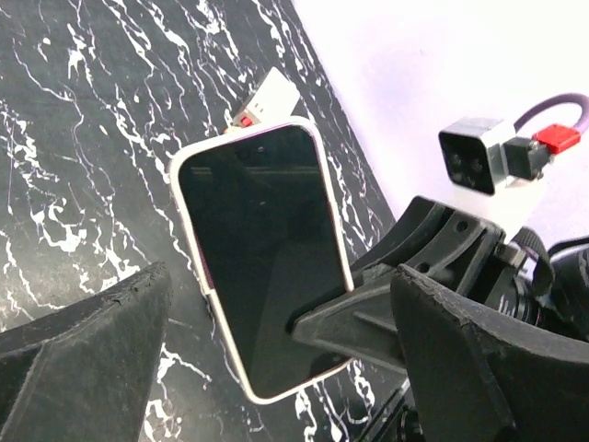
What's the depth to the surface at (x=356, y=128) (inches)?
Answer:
28.8 inches
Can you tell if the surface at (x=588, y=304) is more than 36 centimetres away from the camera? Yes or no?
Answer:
no
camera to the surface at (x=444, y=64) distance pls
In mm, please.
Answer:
644 millimetres
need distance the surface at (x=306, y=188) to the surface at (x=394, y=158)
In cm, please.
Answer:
57.1 centimetres
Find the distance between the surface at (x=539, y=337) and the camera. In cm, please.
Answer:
8.2 centimetres
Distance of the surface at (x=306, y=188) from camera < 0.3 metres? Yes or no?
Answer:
yes
